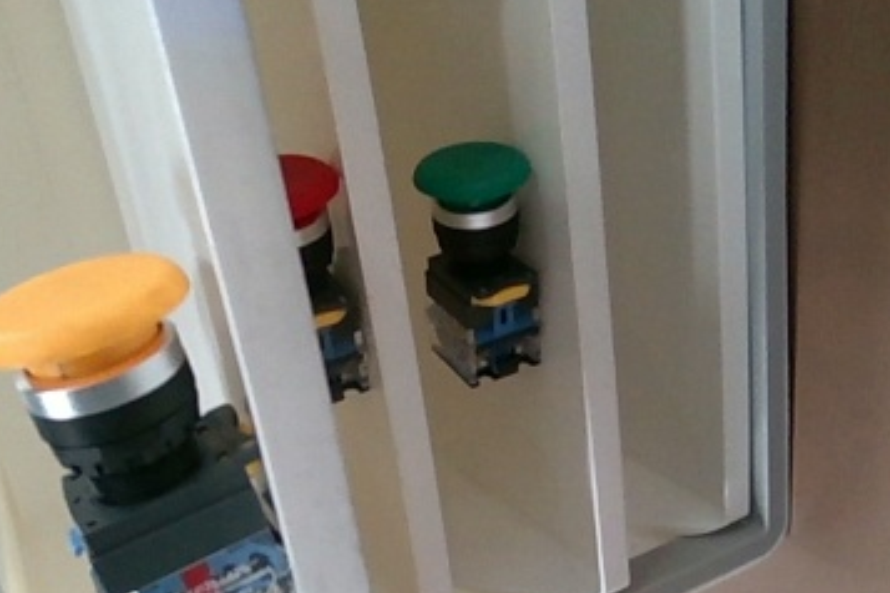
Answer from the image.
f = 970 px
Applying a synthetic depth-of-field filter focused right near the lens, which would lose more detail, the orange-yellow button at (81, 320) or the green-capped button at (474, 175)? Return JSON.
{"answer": "the green-capped button"}
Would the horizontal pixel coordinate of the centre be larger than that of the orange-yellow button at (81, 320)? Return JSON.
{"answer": "yes"}
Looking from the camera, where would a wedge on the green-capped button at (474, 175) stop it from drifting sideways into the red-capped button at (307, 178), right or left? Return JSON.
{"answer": "left"}
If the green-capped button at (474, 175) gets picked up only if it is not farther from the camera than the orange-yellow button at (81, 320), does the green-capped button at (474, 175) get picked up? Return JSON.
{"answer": "no"}
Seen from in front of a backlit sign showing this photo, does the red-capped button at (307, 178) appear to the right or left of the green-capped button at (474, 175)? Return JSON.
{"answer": "left"}
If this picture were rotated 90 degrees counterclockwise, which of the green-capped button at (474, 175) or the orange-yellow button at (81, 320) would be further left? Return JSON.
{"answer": "the green-capped button"}
